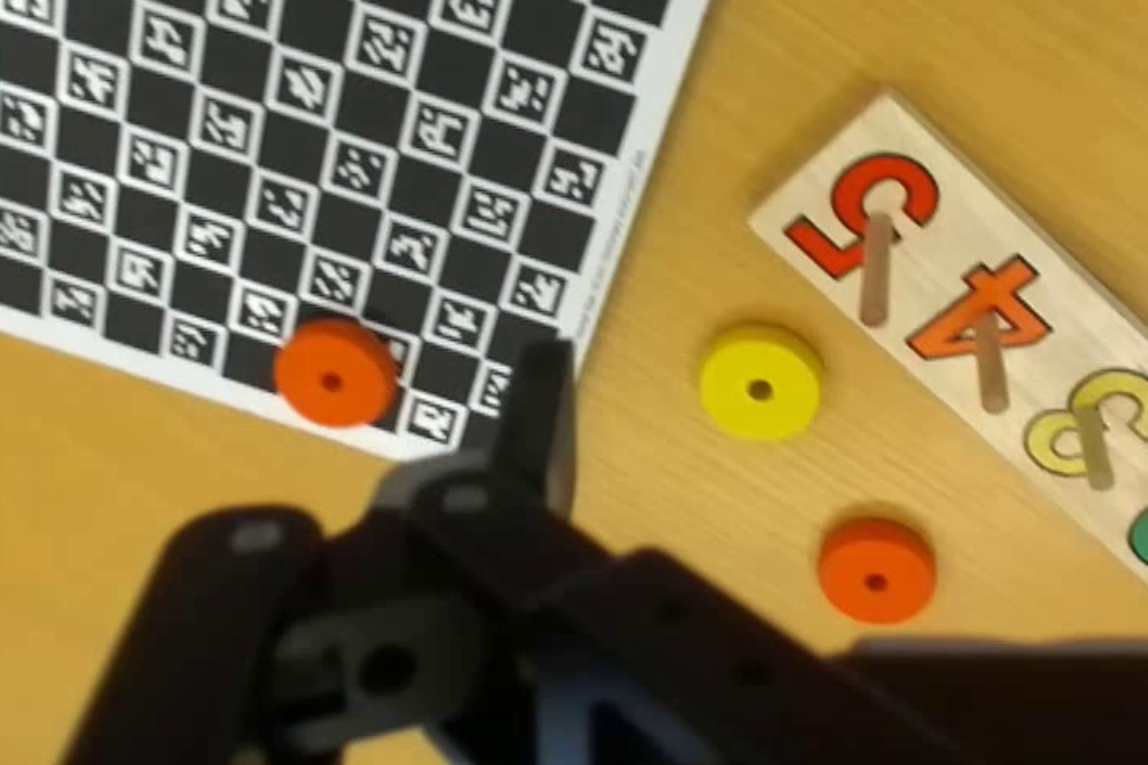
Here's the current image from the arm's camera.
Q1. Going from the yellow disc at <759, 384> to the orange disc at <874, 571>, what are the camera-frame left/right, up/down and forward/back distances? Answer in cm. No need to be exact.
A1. 4 cm right / 6 cm down / 1 cm forward.

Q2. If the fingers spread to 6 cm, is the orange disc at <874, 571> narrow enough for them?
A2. Yes.

